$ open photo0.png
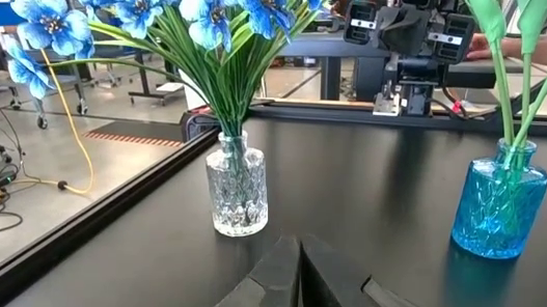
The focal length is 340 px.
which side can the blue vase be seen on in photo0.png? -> right
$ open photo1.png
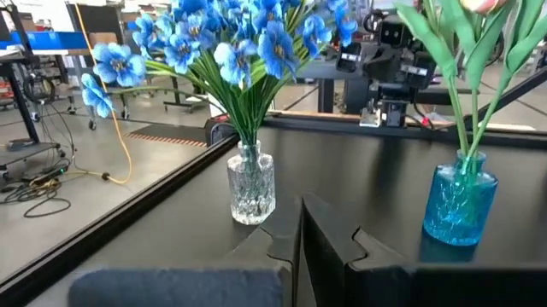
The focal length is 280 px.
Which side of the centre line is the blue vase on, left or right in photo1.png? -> right
